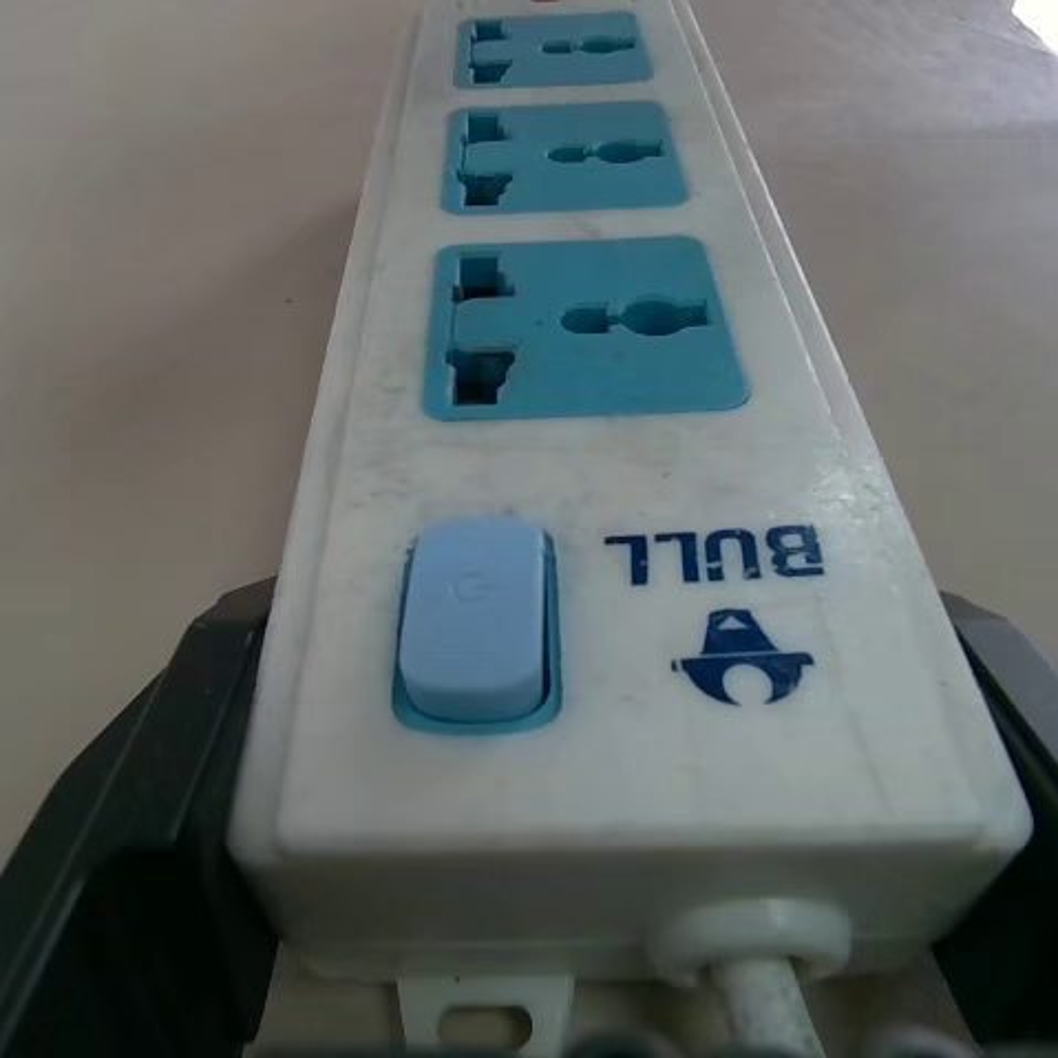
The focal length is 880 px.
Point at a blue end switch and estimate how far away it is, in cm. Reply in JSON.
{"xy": [475, 623], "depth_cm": 6.5}
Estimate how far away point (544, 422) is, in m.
0.09
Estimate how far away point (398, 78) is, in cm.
14.3
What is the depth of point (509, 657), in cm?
6.3
